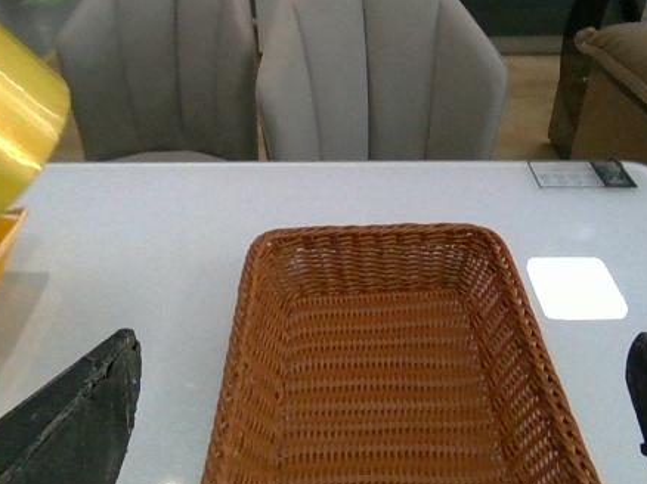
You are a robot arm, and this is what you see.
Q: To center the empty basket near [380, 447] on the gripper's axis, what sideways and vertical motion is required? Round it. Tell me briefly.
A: Go 3 centimetres to the right and 31 centimetres down.
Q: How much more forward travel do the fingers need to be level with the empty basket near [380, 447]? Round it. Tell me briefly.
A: Approx. 22 centimetres.
